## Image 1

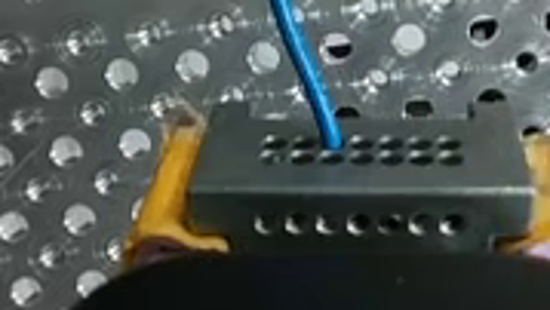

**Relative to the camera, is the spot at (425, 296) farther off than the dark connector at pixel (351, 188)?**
no

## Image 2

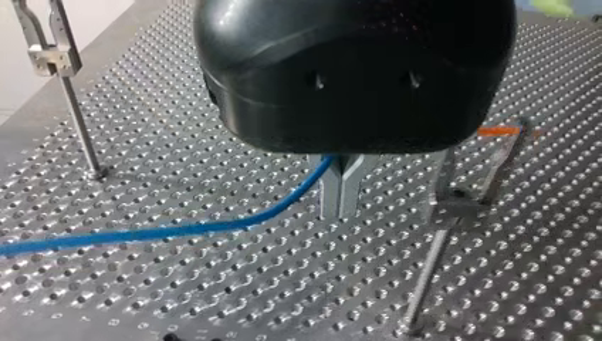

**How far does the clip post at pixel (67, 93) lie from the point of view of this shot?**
346 mm

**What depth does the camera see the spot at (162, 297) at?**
309 mm

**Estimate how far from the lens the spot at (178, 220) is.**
366 mm

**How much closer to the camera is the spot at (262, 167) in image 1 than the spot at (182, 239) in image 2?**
229 mm

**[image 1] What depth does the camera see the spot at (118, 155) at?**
266 mm

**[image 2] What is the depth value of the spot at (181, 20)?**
676 mm

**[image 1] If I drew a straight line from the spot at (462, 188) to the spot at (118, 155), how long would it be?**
168 mm

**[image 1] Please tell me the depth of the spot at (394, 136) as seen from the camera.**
124 mm

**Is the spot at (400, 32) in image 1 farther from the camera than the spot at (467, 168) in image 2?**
no

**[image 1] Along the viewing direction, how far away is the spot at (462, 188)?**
113 mm

